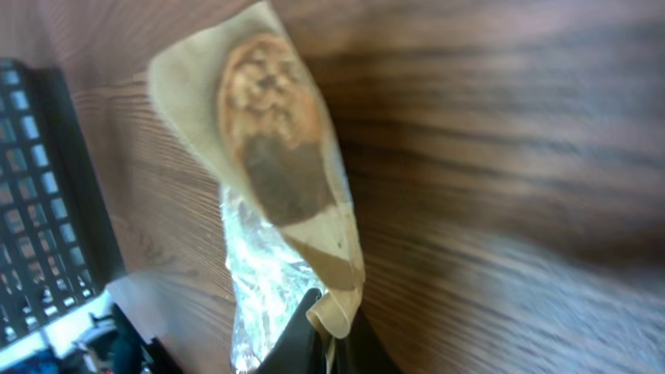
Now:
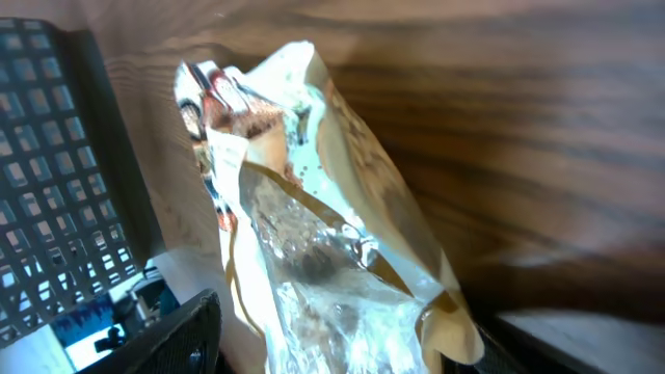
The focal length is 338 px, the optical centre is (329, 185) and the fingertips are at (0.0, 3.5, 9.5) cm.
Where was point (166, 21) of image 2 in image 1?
[137, 59]
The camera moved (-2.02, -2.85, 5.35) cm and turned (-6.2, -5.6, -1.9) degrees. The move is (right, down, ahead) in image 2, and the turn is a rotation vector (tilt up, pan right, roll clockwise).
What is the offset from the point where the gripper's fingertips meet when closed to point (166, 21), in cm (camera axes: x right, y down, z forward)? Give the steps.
In image 1: (137, 59)
Lens distortion: small
With the camera's turn undone = (137, 59) rotated by (6.2, 5.6, 1.9) degrees = (175, 17)
Shift in x = 175 - 166 = 9 px, too small to triangulate
Depth by eye: about 20.0 cm
Right of the camera = (x - centre x) * depth / focal length = (166 - 329) * 20.0 / 338 = -9.6 cm
Down from the camera = (y - centre y) * depth / focal length = (21 - 185) * 20.0 / 338 = -9.7 cm
Offset = (right, down, depth) - fingertips = (-9.6, -9.7, 20.0) - (0.0, 3.5, 9.5) = (-9.6, -13.2, 10.5) cm
Between the fingers? no
